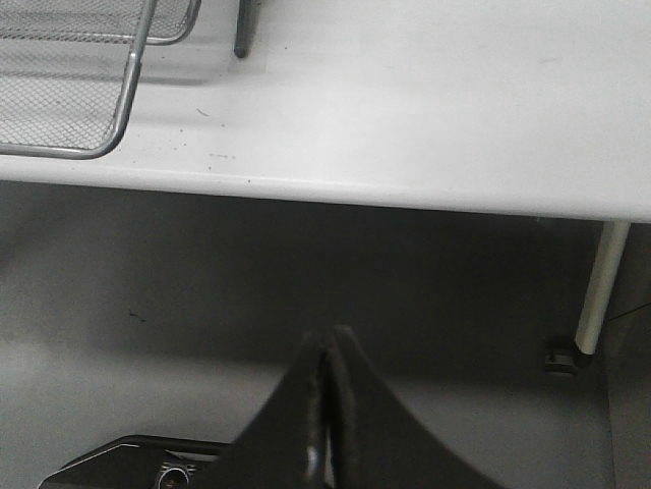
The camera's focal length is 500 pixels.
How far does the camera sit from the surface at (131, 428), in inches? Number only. 40.1
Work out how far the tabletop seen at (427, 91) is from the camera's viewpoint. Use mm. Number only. 392
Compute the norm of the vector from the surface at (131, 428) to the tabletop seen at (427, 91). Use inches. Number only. 36.6
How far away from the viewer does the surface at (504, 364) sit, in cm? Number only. 103.2
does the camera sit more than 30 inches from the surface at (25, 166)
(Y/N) N
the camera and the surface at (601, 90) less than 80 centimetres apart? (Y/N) Y
